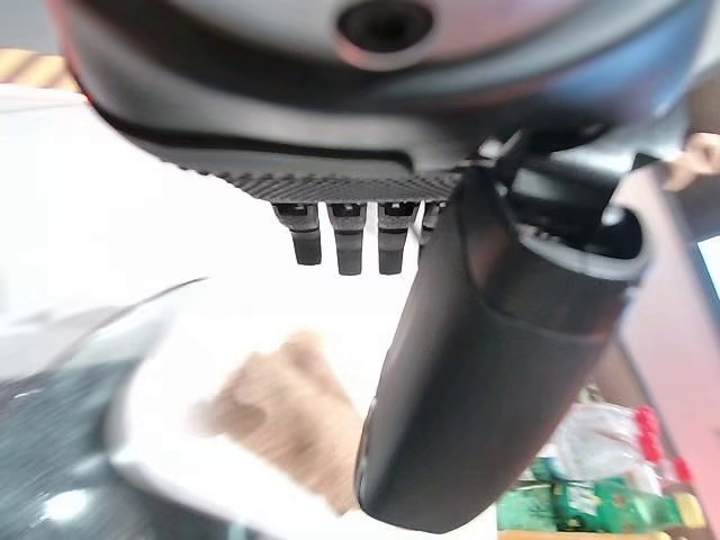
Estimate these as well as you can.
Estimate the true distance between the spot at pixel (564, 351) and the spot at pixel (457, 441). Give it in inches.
approximately 1.3 in

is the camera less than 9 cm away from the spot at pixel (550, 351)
yes

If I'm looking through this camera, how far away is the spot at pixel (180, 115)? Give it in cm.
approximately 5.5 cm

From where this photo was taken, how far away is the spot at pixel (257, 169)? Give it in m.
approximately 0.068 m

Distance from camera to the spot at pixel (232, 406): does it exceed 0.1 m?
yes

